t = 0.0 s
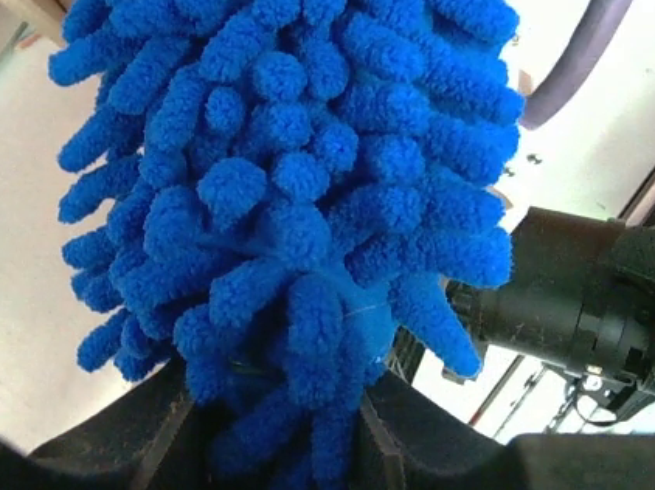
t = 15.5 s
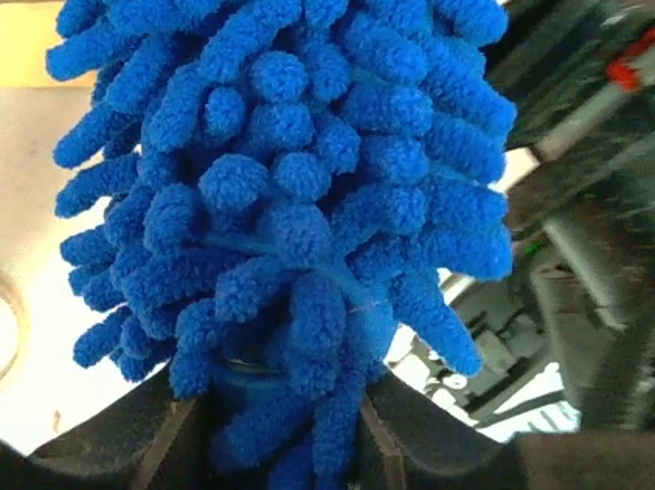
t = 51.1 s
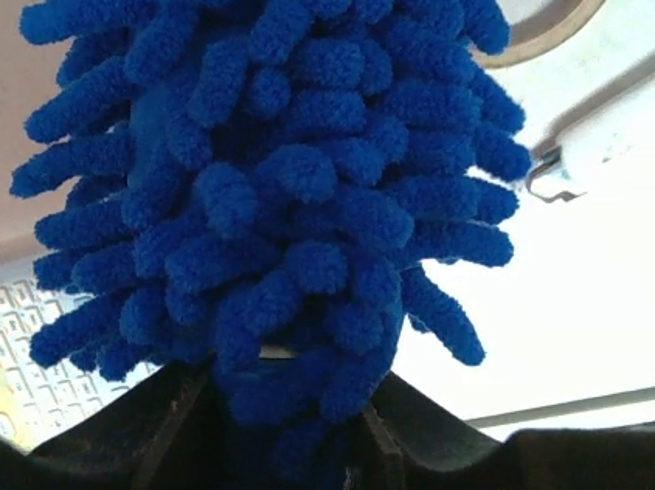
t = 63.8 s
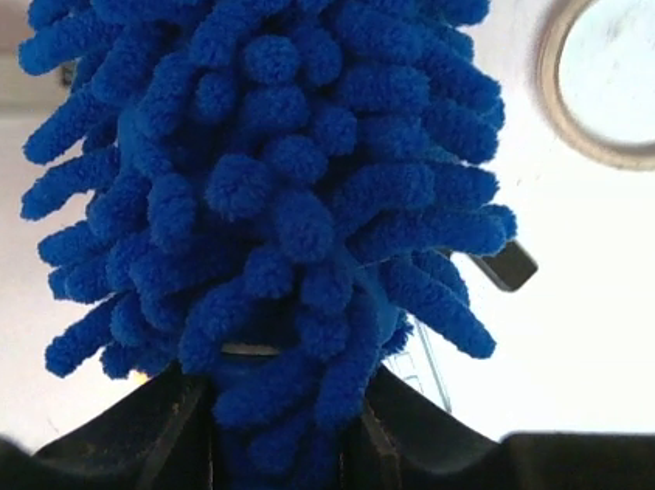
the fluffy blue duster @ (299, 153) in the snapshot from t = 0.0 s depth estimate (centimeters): 10
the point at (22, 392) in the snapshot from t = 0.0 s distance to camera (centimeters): 52
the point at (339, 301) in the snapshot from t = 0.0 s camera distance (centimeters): 10
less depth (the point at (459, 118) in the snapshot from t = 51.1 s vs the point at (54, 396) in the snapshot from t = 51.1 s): point at (459, 118) in the snapshot from t = 51.1 s
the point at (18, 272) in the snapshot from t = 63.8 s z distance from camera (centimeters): 35
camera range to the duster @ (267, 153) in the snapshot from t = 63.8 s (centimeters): 10
